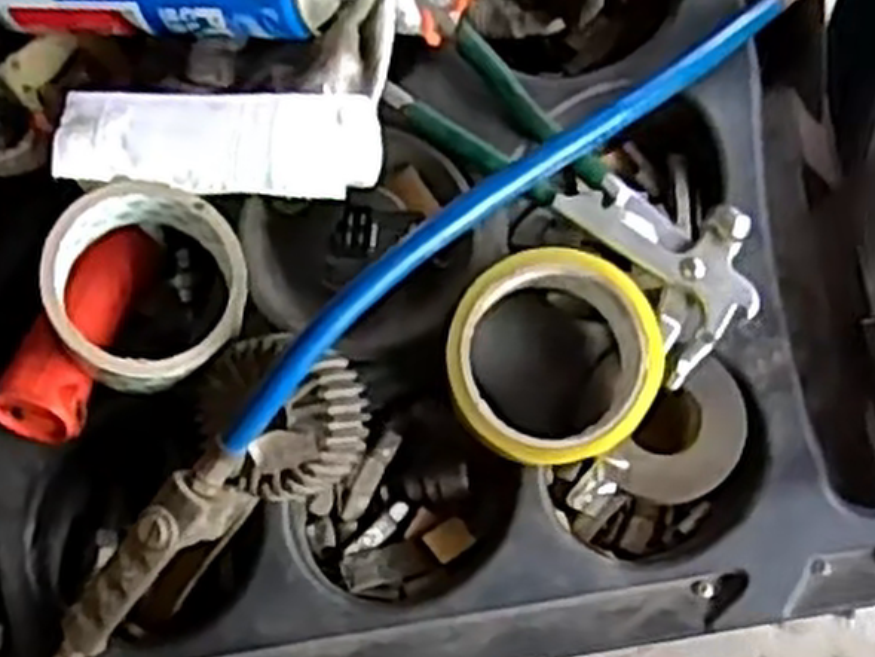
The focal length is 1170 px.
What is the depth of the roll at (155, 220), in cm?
51.8
